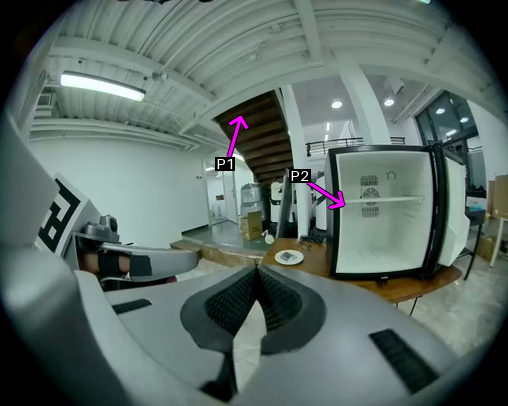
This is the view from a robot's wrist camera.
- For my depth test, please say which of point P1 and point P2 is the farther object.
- point P1
